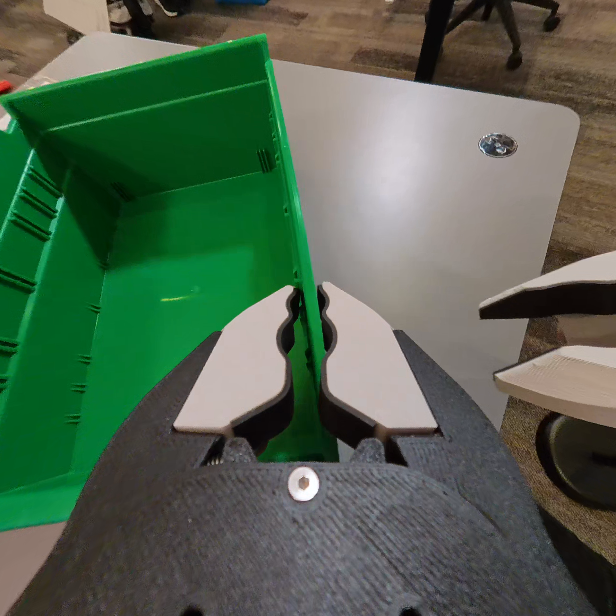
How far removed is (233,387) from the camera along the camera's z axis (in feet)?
0.242

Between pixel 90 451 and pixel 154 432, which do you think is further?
pixel 90 451

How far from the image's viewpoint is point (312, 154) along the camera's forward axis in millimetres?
283

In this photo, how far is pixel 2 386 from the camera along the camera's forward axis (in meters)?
0.162

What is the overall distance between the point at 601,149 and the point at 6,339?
1838mm

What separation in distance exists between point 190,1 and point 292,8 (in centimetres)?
93.1

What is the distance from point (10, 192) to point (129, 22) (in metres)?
2.444

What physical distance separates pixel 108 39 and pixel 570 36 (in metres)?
2.204

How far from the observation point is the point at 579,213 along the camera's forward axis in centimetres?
99.7

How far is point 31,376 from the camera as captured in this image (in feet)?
0.580

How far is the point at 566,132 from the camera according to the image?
25.3cm

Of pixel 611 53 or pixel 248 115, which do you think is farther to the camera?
pixel 611 53

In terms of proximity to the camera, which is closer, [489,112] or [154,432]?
[154,432]

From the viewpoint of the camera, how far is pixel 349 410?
2.66 inches

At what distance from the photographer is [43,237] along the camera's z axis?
20.5cm

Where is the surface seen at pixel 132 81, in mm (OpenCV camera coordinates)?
(-136, -175, 200)

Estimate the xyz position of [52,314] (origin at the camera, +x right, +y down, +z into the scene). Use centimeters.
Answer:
(-19.5, 0.5, 19.7)

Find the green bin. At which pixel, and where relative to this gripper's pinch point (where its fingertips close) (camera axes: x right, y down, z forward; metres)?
[166, 267], offset (-0.133, -0.029, 0.102)
